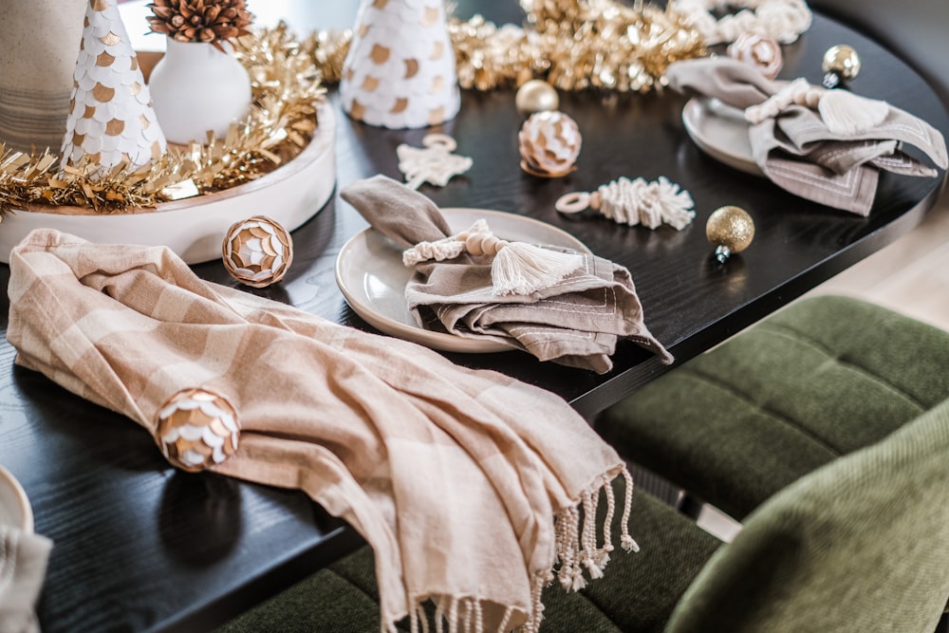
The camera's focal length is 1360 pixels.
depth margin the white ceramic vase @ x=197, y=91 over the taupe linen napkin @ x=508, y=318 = 0.7 feet
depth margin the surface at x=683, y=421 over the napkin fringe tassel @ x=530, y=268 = 1.4 feet
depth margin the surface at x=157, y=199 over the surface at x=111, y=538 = 0.9 feet
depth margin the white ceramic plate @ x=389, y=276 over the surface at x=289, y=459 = 0.8 feet
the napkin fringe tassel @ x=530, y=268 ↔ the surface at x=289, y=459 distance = 1.0 feet
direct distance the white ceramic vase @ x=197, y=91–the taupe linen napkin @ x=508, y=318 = 1.5 feet
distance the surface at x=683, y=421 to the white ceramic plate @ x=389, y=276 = 1.6 feet
